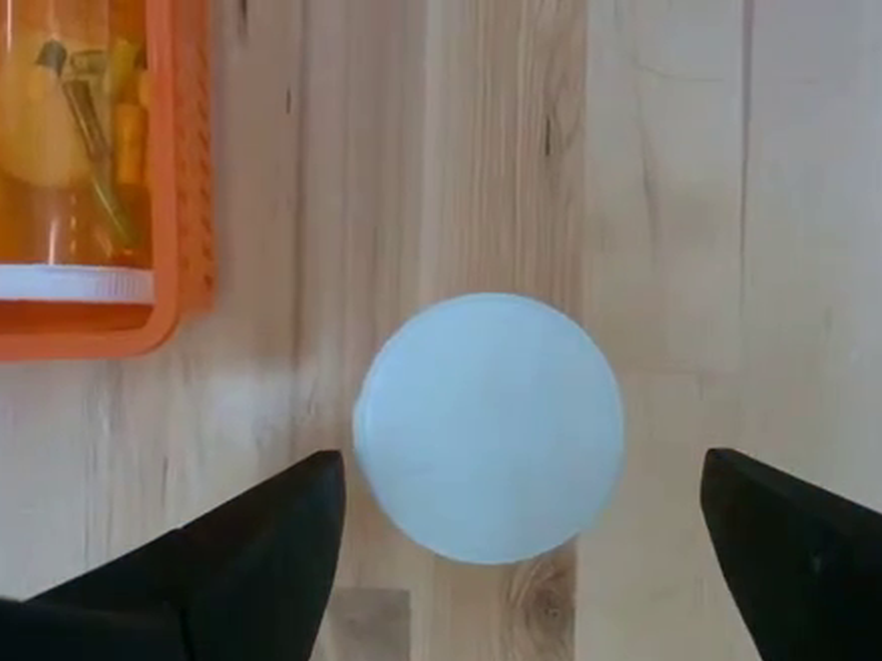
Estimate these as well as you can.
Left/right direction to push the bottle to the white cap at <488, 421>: right.
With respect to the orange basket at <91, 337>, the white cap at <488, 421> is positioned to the right in the frame.
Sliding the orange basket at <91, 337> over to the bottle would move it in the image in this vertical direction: up.
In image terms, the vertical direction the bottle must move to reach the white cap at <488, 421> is down.
